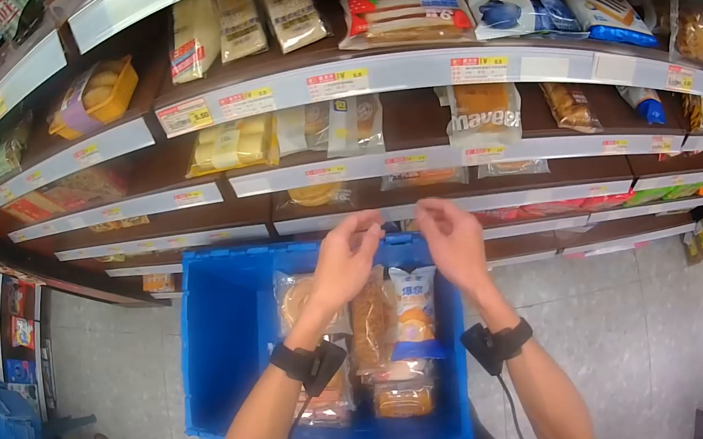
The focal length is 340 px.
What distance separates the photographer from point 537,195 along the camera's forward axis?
706 mm

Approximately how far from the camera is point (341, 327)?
2.368 ft

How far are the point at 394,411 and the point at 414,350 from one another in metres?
0.157

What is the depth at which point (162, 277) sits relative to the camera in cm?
130.5

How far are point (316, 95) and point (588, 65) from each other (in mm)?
322

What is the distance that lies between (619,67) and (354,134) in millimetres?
381

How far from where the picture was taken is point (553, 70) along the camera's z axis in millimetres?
315

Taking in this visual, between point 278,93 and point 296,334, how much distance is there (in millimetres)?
261

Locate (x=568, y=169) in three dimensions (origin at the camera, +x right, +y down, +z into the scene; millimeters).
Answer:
(510, -123, 688)

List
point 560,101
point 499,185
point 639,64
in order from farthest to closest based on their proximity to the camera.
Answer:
1. point 499,185
2. point 560,101
3. point 639,64

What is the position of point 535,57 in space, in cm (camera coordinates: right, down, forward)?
(20.0, -18.1, 30.7)

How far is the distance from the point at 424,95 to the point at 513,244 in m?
1.046

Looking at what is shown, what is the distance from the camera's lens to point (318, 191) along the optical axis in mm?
734

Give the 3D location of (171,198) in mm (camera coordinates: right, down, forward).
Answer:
(-332, -39, 567)

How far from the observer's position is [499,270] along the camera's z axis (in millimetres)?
1360

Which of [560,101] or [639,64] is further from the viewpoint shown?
[560,101]

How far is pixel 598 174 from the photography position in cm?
68.9

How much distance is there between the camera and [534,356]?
0.324m

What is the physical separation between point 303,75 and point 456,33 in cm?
16.6

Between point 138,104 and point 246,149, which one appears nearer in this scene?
point 138,104

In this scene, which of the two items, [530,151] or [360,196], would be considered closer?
[530,151]

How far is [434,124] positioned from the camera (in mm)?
504

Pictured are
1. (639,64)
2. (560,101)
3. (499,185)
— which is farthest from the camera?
(499,185)
